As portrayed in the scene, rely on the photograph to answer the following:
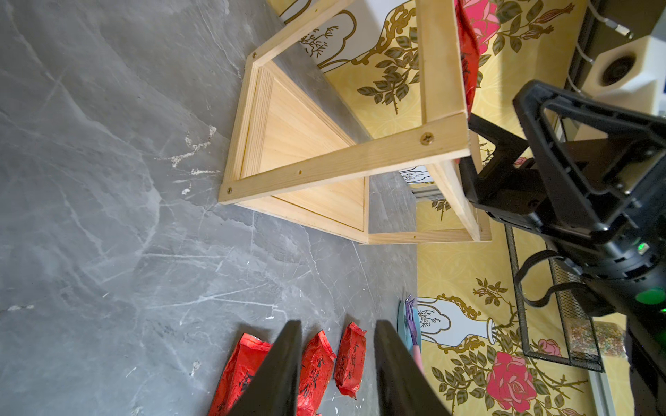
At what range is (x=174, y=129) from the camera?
0.709ft

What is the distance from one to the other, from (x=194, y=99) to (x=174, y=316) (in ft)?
0.63

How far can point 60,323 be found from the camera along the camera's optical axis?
0.15m

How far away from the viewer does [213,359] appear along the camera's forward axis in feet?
0.73

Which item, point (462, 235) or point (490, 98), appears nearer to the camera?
point (462, 235)

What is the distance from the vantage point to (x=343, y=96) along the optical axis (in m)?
0.52

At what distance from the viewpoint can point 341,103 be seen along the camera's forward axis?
1.594 feet

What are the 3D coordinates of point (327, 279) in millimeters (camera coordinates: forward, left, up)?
(382, 12, -120)

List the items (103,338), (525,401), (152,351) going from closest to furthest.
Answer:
1. (103,338)
2. (152,351)
3. (525,401)

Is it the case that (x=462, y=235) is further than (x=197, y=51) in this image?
Yes

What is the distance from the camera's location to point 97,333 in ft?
0.53

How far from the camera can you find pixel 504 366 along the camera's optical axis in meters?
0.65

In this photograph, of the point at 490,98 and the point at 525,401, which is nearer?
the point at 490,98

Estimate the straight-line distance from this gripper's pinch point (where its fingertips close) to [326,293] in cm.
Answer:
29.5

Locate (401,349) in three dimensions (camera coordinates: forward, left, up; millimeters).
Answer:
(75, -22, -45)

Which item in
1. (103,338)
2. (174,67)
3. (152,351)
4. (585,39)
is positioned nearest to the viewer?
(103,338)

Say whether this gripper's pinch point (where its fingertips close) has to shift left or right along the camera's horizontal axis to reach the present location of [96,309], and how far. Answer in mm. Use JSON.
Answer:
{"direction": "left", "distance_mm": 167}

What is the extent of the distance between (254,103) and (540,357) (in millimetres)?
846

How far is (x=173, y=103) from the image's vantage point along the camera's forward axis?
8.58 inches

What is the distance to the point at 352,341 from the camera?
38.6 centimetres

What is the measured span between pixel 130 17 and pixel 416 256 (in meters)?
0.83

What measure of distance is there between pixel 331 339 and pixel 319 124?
324mm

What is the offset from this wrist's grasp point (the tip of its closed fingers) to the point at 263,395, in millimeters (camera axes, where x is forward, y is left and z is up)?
(-36, 18, 4)

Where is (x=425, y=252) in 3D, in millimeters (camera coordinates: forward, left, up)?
(858, -333, -177)

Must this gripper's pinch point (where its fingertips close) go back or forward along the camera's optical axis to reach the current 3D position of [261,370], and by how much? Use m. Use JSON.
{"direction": "back", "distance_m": 0.028}

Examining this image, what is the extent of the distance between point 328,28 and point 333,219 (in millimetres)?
304

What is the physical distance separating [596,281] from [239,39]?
0.42 metres
